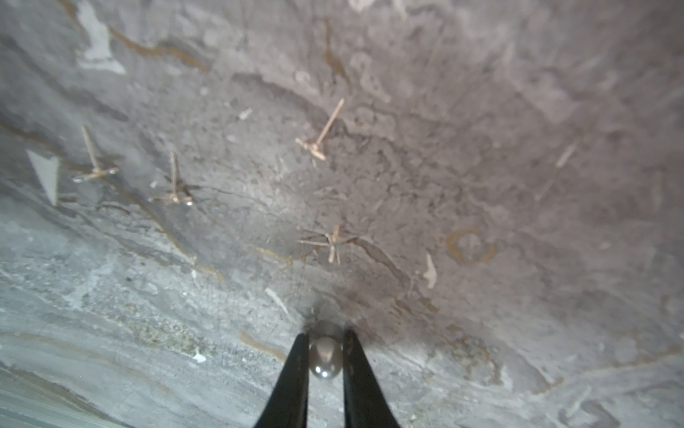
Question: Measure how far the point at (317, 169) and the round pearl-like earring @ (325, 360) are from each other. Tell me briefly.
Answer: roughly 6.5 centimeters

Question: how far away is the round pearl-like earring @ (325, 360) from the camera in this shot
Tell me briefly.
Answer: Maybe 8.7 centimeters.

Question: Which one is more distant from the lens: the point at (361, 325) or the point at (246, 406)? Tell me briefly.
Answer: That's the point at (246, 406).

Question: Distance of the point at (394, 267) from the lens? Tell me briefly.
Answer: Maybe 7.7 centimeters.

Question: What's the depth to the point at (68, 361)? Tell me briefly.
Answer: Maybe 14.6 centimeters.

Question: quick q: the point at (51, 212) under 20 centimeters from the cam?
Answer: yes

